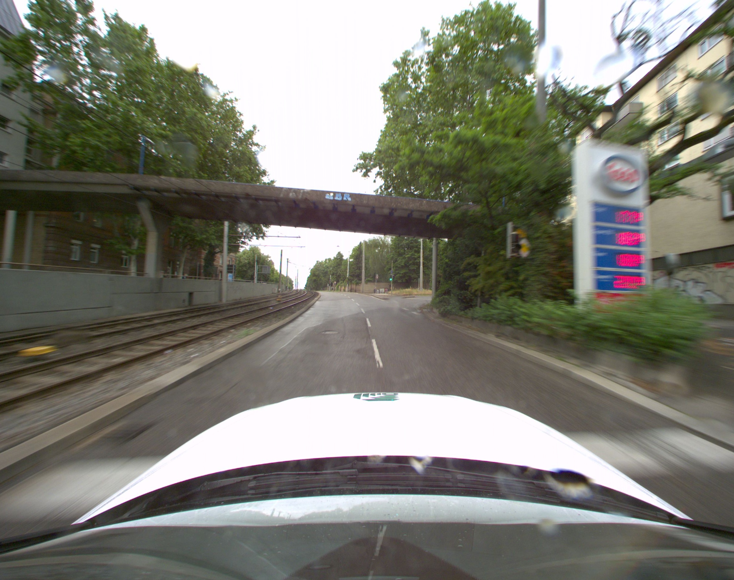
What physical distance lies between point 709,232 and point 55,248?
45.9 m

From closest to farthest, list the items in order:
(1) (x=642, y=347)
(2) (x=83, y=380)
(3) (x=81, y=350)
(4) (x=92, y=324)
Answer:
(1) (x=642, y=347) < (2) (x=83, y=380) < (3) (x=81, y=350) < (4) (x=92, y=324)

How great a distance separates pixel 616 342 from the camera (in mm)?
4606

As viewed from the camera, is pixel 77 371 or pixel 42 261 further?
pixel 42 261

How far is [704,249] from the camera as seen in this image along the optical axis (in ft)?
42.9

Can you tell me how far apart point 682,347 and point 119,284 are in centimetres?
1951

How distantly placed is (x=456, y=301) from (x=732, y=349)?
795cm

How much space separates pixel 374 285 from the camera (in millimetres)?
67908

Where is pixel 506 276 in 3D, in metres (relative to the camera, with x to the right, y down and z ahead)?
(4.36, -0.39, 8.93)

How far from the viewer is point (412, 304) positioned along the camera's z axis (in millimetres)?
23731

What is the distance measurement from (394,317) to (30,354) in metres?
12.5

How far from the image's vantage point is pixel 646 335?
418 centimetres

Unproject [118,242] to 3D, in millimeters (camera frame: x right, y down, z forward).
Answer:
(-24196, -4330, 26189)

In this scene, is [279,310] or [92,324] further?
[279,310]

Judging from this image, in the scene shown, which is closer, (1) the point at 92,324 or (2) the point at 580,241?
(2) the point at 580,241

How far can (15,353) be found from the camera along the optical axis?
734 cm

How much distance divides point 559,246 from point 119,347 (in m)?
12.7

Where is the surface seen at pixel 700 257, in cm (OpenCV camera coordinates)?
(1583, -149, 1323)

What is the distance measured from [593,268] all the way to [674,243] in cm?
1387

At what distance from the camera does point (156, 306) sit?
624 inches

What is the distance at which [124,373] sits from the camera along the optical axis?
5.82m

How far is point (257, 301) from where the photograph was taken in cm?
2656

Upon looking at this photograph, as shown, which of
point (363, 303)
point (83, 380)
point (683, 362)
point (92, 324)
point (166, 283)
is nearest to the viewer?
point (683, 362)
